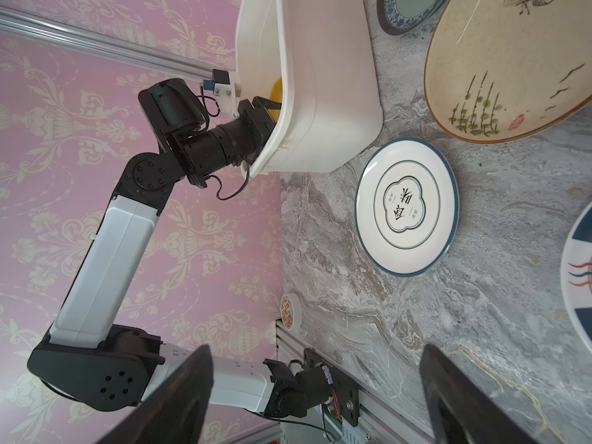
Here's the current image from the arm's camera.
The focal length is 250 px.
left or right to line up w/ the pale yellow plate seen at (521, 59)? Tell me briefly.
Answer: Right.
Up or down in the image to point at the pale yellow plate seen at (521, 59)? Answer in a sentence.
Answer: The gripper should go up.
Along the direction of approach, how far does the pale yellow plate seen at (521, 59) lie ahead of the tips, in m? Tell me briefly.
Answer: Roughly 0.213m.
